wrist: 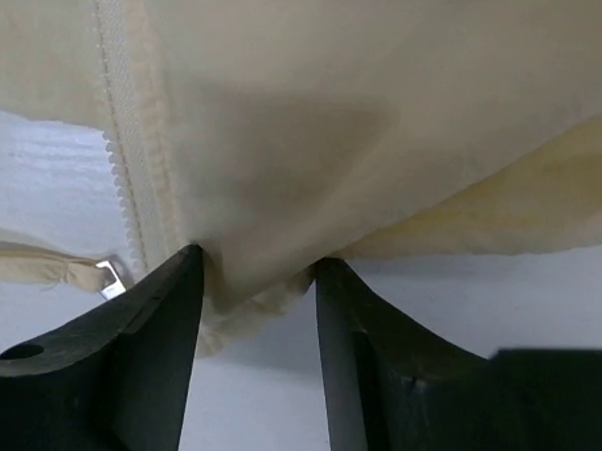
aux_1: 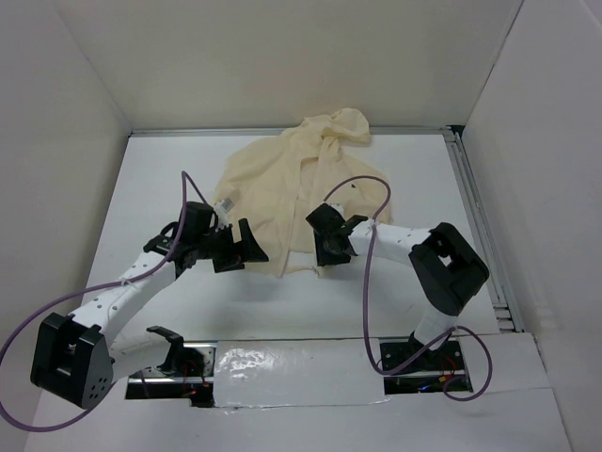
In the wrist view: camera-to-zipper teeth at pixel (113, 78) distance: 0.12 meters.
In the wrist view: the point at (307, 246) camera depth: 0.14 meters.
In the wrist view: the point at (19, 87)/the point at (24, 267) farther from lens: The point at (24, 267).
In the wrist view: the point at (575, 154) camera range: 0.13 meters.
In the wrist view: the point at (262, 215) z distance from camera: 0.14 meters.
